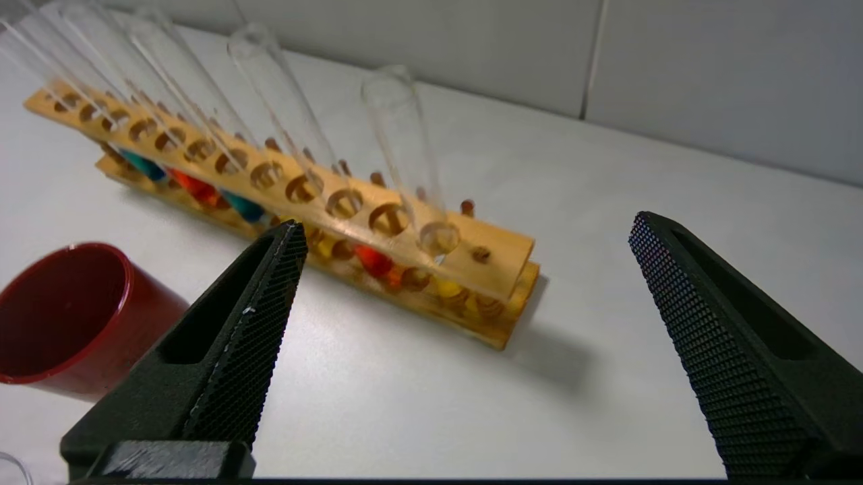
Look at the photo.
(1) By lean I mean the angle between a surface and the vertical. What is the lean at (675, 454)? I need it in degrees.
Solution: Approx. 90 degrees.
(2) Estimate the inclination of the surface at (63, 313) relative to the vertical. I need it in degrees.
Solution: Approx. 7 degrees.
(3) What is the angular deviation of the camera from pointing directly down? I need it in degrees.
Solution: Approx. 34 degrees.
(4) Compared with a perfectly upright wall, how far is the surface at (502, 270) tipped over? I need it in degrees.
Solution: Approx. 86 degrees.
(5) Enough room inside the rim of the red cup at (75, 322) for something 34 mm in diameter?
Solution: Yes.
